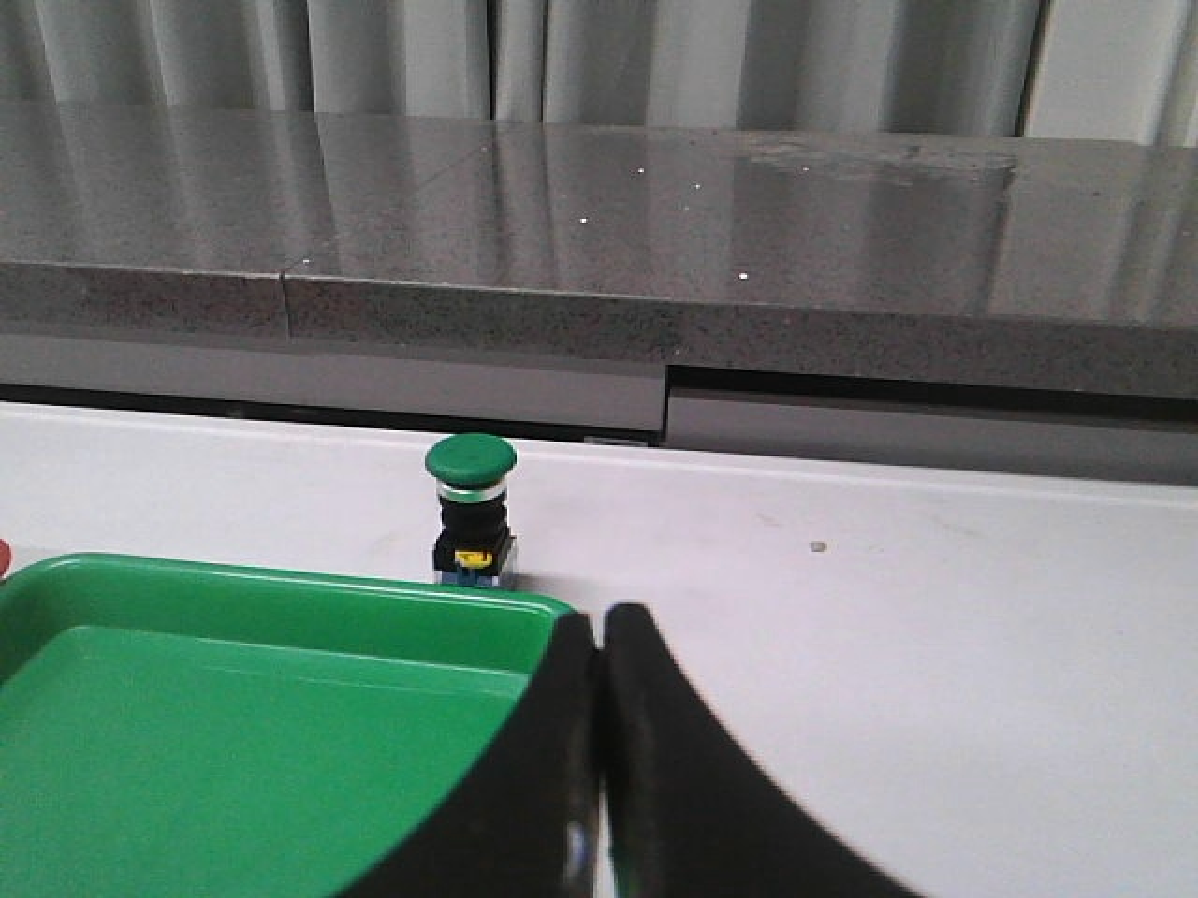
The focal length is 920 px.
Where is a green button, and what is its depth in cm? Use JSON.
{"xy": [468, 459], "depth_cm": 38.7}
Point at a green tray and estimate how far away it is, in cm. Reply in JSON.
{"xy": [221, 730], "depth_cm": 35.0}
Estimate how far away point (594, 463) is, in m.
0.544
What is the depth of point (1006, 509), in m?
0.502
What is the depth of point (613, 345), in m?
0.525
